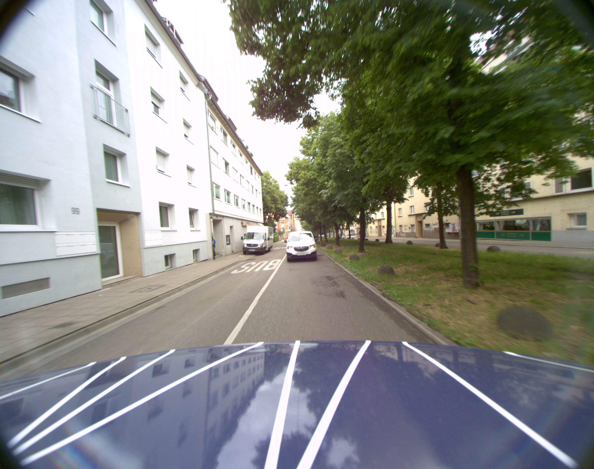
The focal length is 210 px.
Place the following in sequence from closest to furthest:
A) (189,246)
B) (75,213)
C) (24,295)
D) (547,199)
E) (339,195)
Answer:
(24,295) < (75,213) < (339,195) < (189,246) < (547,199)

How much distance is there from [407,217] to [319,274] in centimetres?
3271

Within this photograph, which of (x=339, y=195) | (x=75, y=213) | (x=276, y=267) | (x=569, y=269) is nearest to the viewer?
(x=569, y=269)

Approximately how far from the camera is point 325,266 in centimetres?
1046

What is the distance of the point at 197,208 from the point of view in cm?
1405

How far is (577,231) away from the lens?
1386cm

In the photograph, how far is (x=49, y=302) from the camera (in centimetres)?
561

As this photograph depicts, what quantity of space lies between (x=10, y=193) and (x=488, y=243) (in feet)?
89.5

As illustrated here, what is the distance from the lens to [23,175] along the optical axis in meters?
5.19

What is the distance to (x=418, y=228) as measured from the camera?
32.8 meters

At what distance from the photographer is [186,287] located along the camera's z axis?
7496 millimetres

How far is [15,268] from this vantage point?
494 centimetres

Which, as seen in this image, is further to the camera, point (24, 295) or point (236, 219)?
point (236, 219)

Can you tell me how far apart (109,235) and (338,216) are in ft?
49.2

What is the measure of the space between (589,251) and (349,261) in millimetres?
13337

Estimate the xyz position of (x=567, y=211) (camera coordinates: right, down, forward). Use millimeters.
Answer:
(18501, -1703, 14335)

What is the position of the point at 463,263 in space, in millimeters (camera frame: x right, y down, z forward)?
(3389, 556, 4291)

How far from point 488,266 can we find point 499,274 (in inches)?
50.4

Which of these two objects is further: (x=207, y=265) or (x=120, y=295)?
(x=207, y=265)

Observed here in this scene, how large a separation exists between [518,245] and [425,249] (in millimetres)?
8581

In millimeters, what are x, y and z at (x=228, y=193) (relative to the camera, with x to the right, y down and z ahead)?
(-6843, -4247, 20376)

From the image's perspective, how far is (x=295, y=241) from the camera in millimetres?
14138

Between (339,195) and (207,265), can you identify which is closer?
(339,195)
